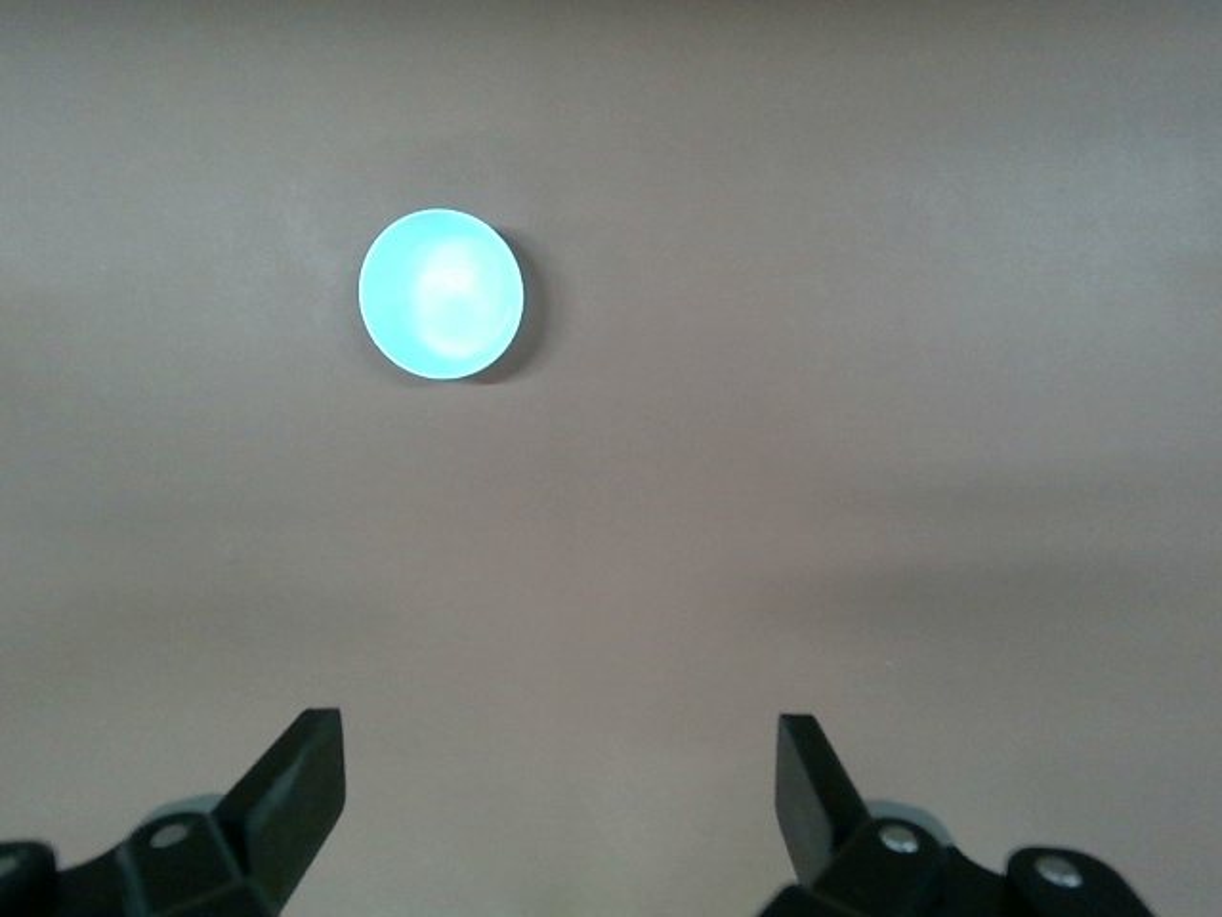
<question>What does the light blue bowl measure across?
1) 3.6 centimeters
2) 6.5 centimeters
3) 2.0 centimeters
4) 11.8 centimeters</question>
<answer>4</answer>
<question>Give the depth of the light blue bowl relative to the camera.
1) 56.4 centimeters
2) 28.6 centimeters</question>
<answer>1</answer>
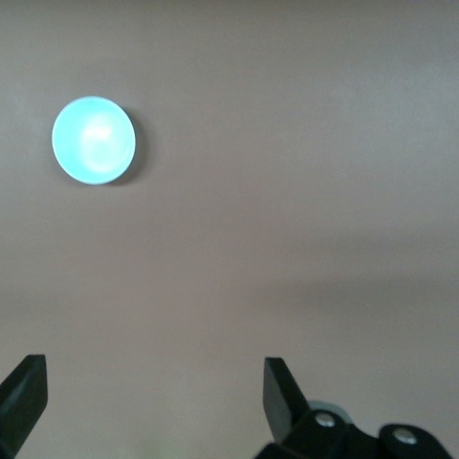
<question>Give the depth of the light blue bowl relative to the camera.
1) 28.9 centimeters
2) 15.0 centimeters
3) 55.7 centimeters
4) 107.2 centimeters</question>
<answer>3</answer>
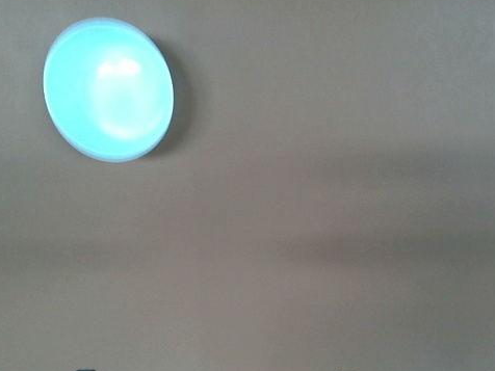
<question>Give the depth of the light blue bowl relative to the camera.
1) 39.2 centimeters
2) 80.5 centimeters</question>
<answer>1</answer>
